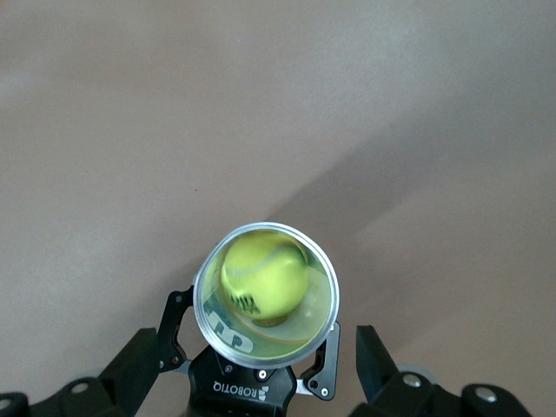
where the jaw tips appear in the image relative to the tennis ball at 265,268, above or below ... below
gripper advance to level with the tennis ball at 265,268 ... 0.4 inches
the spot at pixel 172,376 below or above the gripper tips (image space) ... below
